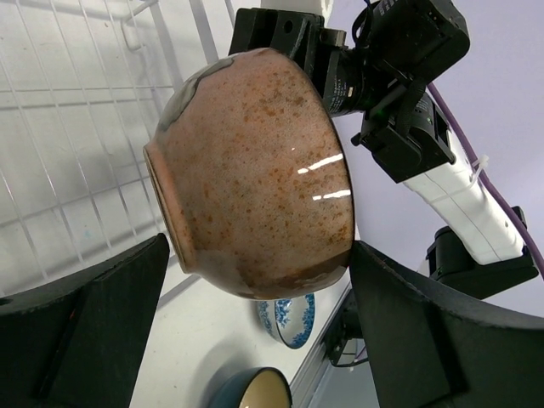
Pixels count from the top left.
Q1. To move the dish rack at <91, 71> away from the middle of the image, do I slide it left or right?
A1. left

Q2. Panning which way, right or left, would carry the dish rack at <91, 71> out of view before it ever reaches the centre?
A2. right

